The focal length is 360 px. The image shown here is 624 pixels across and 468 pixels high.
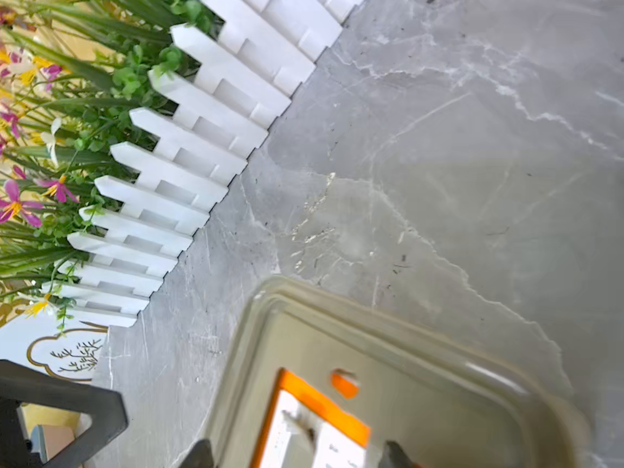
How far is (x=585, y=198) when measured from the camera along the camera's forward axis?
175 mm

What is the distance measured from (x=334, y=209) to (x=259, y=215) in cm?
9.1

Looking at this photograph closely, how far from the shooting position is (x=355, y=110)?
29.1 centimetres

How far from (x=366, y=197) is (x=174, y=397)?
0.880 ft

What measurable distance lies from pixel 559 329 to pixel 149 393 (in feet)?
1.272

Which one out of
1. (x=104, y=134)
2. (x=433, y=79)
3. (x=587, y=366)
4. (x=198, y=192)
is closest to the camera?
(x=587, y=366)

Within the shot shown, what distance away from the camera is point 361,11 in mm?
319

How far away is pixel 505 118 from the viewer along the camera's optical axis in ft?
0.686

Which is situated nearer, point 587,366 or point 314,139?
point 587,366

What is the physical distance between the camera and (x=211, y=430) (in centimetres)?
26.8

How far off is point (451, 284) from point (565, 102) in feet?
0.326

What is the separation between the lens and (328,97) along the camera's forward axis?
31.8 cm

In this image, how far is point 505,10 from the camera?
22.9cm

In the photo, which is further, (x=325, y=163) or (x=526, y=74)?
(x=325, y=163)

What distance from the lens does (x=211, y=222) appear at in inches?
15.60

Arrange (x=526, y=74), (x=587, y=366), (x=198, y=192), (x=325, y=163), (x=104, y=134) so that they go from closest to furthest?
1. (x=587, y=366)
2. (x=526, y=74)
3. (x=325, y=163)
4. (x=104, y=134)
5. (x=198, y=192)

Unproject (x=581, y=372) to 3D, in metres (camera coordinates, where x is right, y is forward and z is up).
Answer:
(0.111, 0.157, -0.054)

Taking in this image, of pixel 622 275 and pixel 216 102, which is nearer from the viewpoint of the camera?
pixel 622 275

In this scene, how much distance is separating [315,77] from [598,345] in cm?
27.7

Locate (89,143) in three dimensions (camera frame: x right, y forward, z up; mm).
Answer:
(-205, 326, 77)

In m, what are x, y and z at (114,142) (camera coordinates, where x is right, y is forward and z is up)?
(-0.183, 0.329, 0.079)

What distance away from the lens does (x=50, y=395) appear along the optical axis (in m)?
0.155

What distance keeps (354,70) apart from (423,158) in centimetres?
10.9
